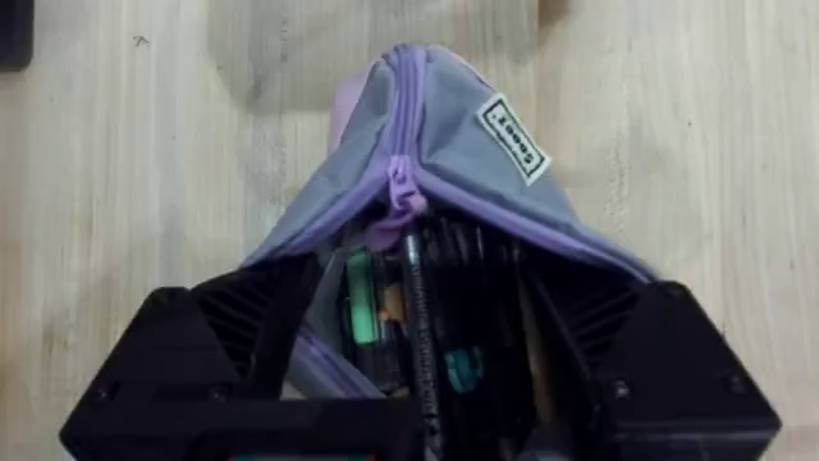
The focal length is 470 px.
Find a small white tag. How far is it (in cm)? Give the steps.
Position in the image: (495, 115)
Edge pixels: (486, 102), (541, 175)
Span in pixels = sqrt((541 - 486)^2 + (175 - 102)^2) = 91 px
True span ≈ 3.8 cm
Distance from the camera = focal length * true span / span in pixels = 470 * 3.8 / 91 = 19.6 cm
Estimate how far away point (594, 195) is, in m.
0.243
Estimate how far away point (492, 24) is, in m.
0.251
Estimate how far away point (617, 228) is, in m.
0.241
